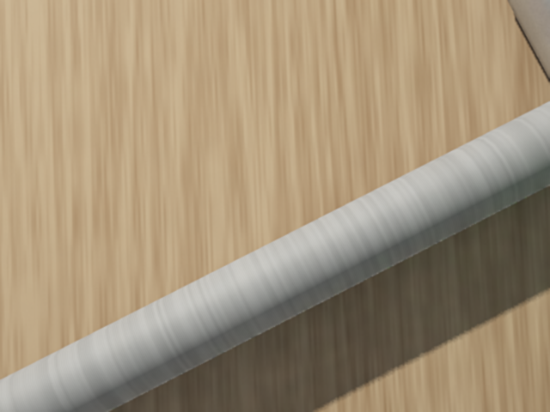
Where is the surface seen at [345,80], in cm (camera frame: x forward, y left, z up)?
(25.7, -2.5, 4.5)

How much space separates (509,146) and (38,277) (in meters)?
0.163

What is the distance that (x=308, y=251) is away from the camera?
228 mm

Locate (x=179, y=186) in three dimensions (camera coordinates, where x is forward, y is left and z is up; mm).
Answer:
(254, 33, 7)

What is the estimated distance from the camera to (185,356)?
0.742 feet

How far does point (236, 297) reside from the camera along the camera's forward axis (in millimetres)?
226

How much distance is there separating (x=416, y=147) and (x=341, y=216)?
44 mm

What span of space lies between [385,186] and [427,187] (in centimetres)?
1.4

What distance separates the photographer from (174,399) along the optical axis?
0.248 metres

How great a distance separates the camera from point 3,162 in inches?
9.99

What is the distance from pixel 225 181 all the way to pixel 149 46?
5.5cm

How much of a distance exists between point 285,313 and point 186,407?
0.169 ft

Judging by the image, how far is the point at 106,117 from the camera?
0.837 feet

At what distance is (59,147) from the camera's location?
0.254 metres

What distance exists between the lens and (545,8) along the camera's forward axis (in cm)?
23.6

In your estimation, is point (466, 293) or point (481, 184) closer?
point (481, 184)

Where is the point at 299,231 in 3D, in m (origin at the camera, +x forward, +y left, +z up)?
(0.235, -0.008, -0.008)

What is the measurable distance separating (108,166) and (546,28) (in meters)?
0.154

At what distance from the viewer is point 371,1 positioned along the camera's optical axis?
25.9 centimetres

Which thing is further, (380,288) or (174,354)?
(380,288)
